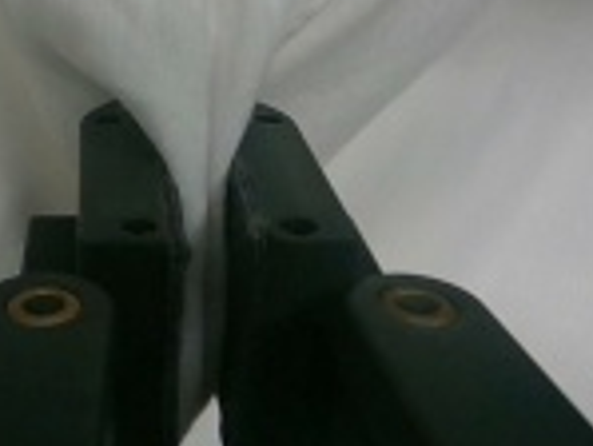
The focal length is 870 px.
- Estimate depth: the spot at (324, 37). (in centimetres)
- about 14.1 centimetres
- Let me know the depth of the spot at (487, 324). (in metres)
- about 0.076 metres
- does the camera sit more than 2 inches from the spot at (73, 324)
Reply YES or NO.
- YES
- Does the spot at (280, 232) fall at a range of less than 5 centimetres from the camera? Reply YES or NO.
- NO
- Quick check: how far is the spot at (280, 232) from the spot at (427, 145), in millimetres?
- about 128 millimetres
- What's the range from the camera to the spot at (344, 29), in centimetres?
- about 14.5 centimetres
